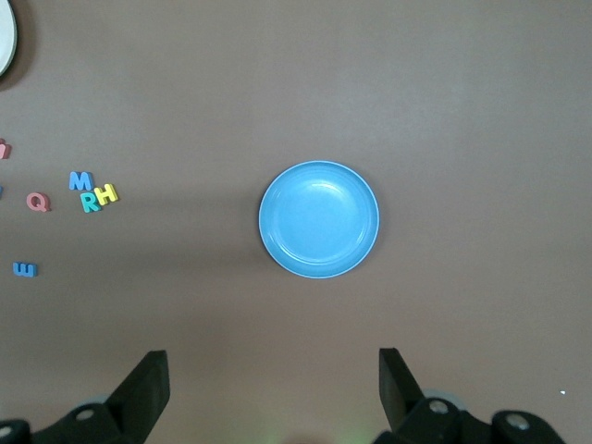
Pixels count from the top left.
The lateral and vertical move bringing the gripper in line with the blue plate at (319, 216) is 5 cm right and 2 cm up.
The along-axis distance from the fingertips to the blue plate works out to 45 cm.
